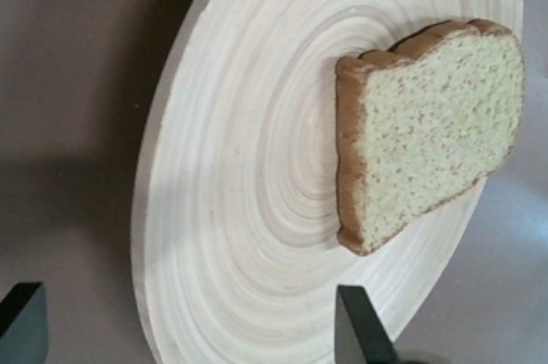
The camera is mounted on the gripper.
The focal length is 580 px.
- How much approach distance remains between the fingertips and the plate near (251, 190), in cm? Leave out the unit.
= 11.0
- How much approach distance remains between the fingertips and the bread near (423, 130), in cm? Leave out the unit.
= 17.1
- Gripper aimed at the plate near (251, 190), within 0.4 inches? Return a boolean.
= False
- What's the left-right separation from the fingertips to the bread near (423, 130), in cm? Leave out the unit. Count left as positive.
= -12.3
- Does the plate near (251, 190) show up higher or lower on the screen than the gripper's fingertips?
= Higher
